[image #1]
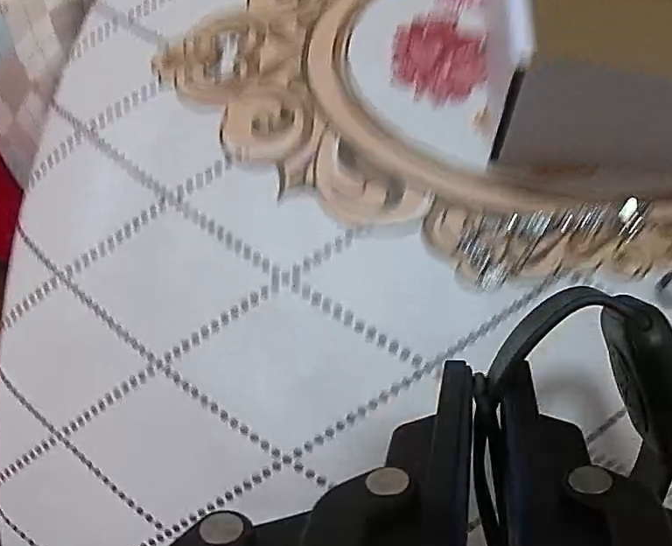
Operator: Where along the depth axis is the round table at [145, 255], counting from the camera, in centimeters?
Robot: about 21.6 cm
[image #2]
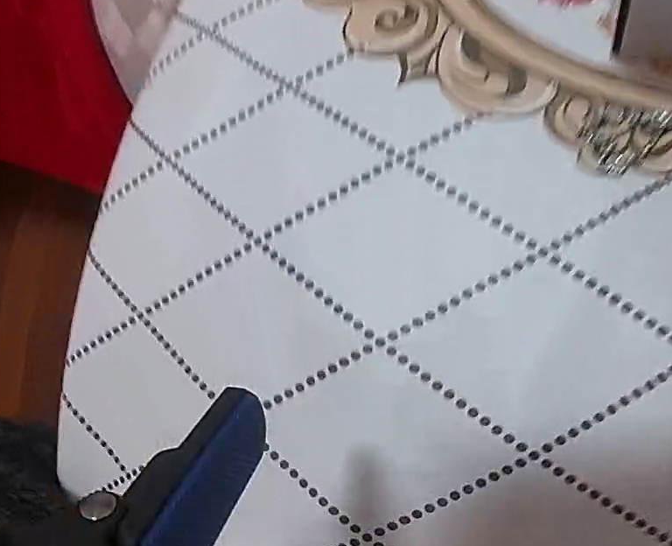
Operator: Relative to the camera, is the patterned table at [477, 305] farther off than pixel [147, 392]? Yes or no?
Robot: no
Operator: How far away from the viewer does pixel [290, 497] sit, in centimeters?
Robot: about 17.9 cm
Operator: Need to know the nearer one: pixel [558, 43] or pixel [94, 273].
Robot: pixel [558, 43]
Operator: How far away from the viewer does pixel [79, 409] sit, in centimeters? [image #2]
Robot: about 21.8 cm
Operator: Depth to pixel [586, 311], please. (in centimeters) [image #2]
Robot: about 15.9 cm
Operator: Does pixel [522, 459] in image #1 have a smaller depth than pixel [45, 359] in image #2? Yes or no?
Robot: yes
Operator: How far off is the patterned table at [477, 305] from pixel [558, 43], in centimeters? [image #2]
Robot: about 10.9 cm
